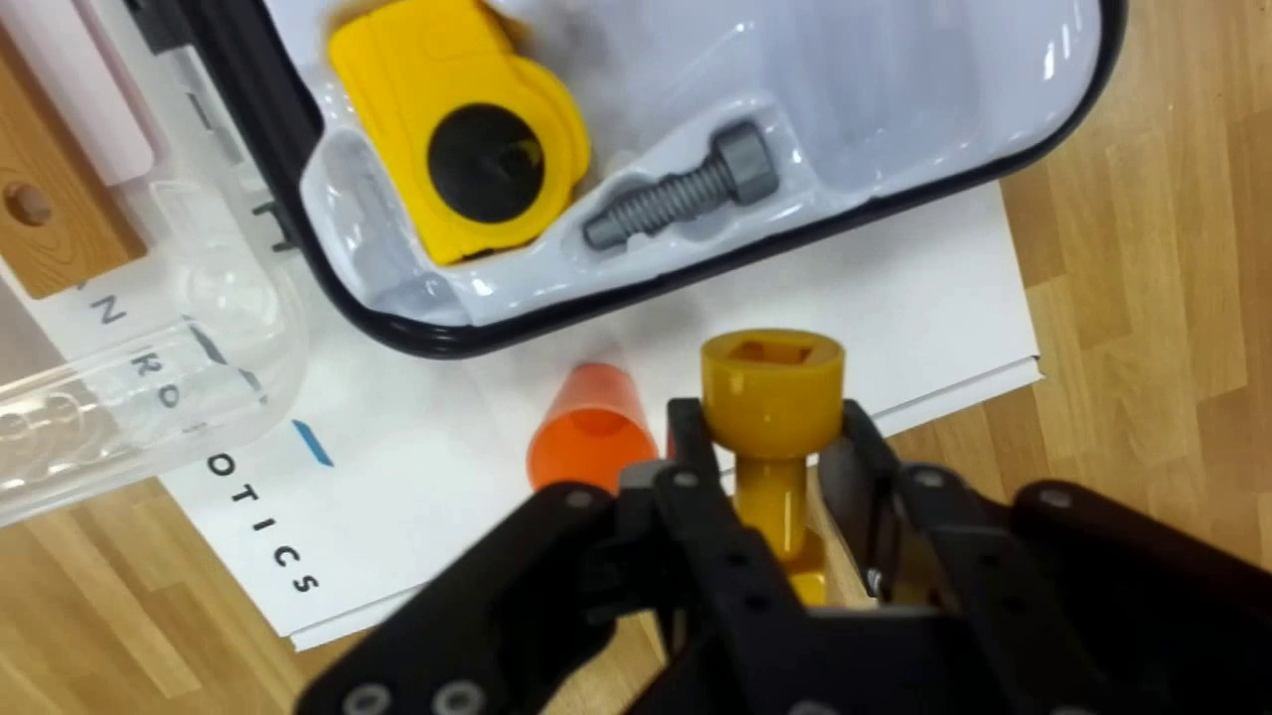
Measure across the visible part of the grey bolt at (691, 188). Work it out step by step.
Real size ≈ 5.4 cm
Endpoints: (585, 242), (768, 150)
Size in the image = √((768 − 585)² + (242 − 150)²) = 205 px
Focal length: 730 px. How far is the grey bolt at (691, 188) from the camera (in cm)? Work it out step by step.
Distance from the camera = focal length × real size / size in the image = 730 × 5.4 / 205 = 19.2 cm
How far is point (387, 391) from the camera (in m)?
0.27
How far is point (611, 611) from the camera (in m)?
0.12
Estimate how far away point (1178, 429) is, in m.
0.41
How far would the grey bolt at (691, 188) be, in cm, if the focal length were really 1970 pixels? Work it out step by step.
Distance from the camera = focal length × real size / size in the image = 1970 × 5.4 / 205 = 51.9 cm
